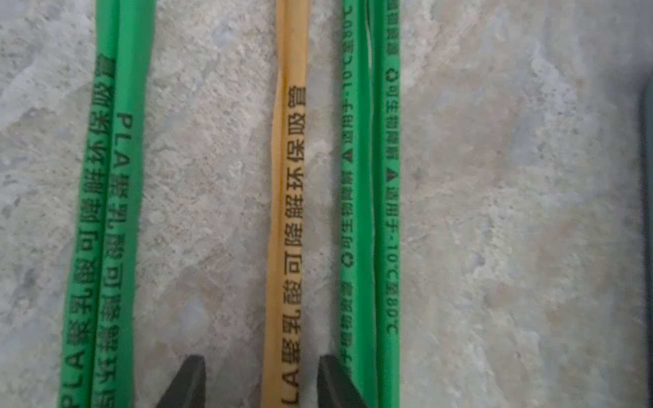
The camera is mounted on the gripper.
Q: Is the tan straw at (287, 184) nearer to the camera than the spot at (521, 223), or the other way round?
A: The tan straw at (287, 184).
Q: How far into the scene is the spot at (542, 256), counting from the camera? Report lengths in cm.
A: About 12.7 centimetres.
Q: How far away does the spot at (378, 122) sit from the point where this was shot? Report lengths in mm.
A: About 106 millimetres.
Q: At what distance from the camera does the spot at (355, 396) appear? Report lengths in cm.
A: About 8.2 centimetres.
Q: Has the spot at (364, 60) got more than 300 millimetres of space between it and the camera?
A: No.
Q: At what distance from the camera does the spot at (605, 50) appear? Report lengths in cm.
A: About 13.5 centimetres.
